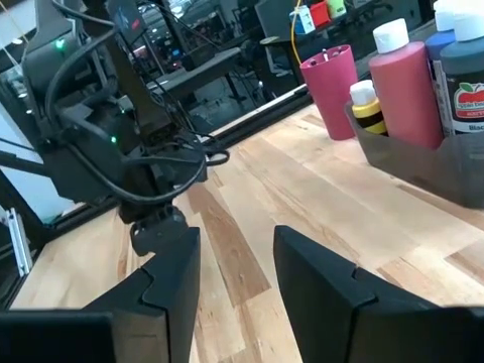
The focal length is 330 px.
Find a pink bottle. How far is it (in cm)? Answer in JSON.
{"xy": [400, 74], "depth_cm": 30.8}
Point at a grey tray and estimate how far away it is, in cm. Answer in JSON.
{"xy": [472, 171], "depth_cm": 27.8}
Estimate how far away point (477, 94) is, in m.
0.256
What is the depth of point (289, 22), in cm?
263.7
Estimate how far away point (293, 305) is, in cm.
8.7
